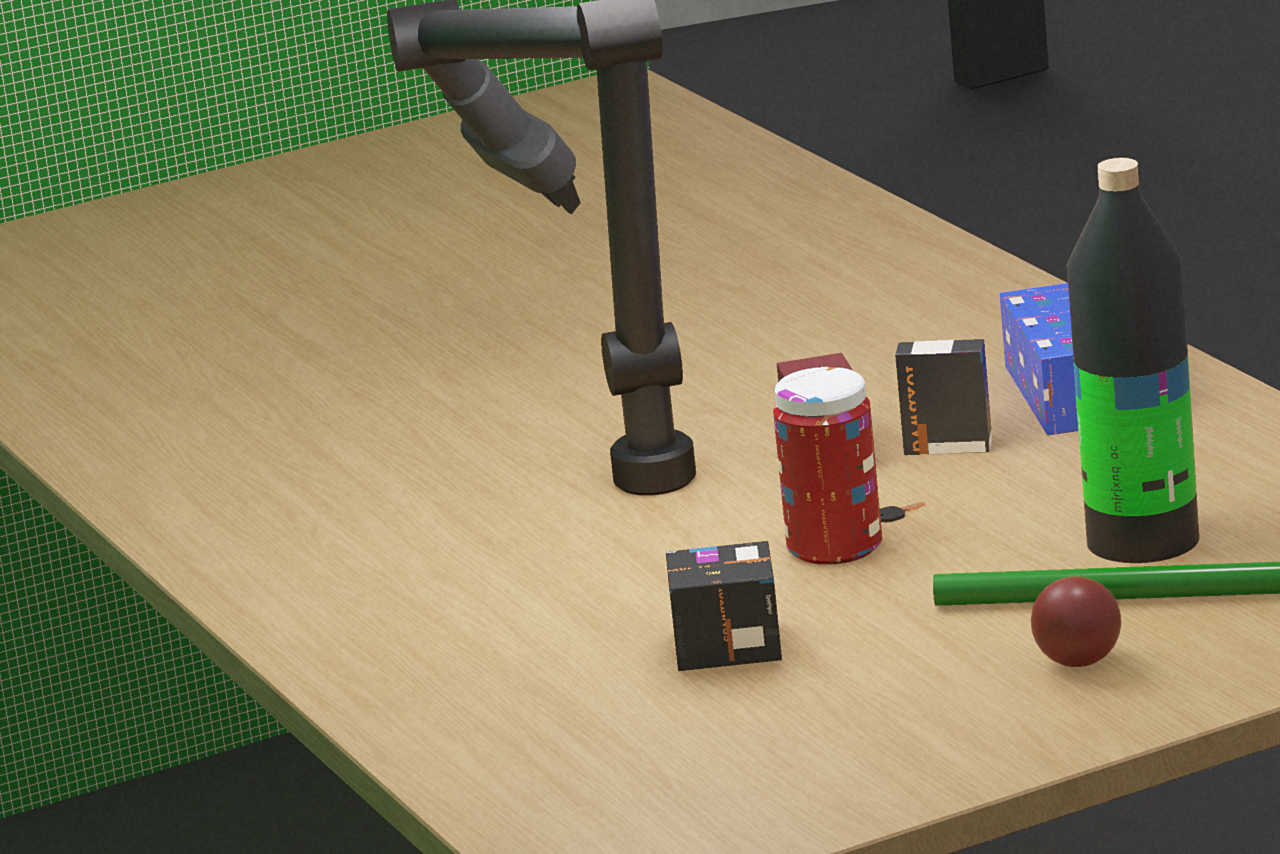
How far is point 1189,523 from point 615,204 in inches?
20.57

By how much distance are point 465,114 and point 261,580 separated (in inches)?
18.20

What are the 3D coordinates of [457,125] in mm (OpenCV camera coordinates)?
(-188, -310, 4802)

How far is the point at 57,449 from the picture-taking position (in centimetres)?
406.9

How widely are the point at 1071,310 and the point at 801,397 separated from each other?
8.71 inches

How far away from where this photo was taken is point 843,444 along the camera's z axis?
11.899 feet

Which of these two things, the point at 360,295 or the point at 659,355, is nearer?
the point at 659,355

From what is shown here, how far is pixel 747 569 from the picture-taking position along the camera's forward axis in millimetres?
3507

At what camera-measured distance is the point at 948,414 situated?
12.598 ft

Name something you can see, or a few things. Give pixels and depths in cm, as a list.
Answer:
- box [723, 605]: 349.4 cm
- key [897, 512]: 374.4 cm

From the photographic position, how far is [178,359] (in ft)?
13.933

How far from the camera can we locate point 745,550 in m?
3.540

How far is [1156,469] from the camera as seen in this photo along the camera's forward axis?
11.753ft

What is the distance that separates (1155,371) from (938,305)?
638 millimetres

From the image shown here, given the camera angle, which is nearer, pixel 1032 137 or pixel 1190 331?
pixel 1190 331

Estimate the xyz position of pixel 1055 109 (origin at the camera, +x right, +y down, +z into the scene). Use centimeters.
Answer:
(59.1, -45.2, 664.8)

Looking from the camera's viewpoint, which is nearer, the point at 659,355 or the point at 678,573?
the point at 678,573

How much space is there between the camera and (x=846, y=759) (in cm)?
334.6
